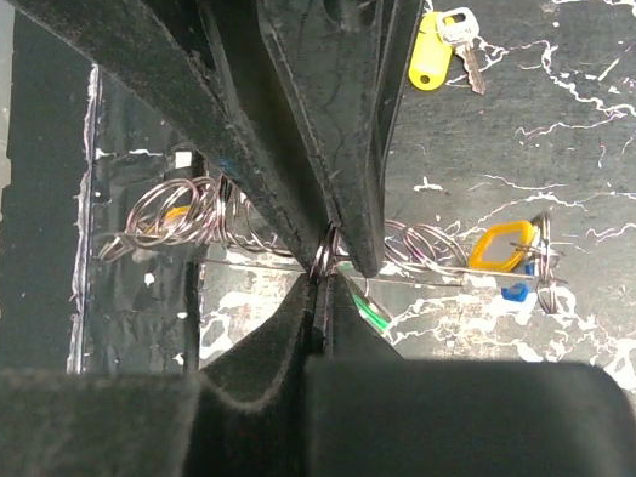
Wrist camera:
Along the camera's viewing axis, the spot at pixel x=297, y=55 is 3 inches out.
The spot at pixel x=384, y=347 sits 4 inches from the camera.
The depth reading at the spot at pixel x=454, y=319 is 12 inches.
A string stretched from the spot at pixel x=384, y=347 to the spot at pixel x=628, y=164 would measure 11 inches.
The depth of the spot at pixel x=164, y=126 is 13 inches.
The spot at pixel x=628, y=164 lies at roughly 11 inches from the camera.
